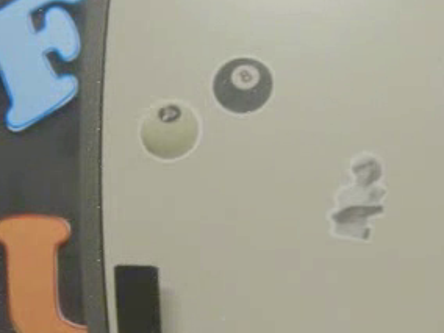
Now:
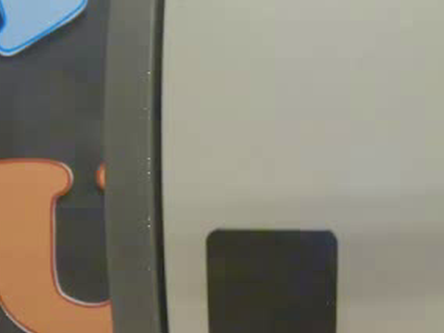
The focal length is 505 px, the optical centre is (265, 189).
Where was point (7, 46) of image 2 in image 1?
[14, 123]
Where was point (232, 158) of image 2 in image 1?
[129, 253]
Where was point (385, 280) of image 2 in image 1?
[198, 294]
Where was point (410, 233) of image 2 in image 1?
[209, 273]
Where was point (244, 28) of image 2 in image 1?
[136, 181]
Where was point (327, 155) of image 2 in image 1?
[172, 238]
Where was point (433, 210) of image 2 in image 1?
[220, 263]
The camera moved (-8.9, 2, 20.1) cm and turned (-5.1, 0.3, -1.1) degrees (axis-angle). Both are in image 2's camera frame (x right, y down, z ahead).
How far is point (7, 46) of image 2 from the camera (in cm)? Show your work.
Match in image 1: (14, 123)
Lens distortion: too large to triangulate
Depth ≈ 75.6 cm
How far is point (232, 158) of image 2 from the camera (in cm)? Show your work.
Match in image 1: (129, 253)
Lens distortion: too large to triangulate
Depth ≈ 16.0 cm
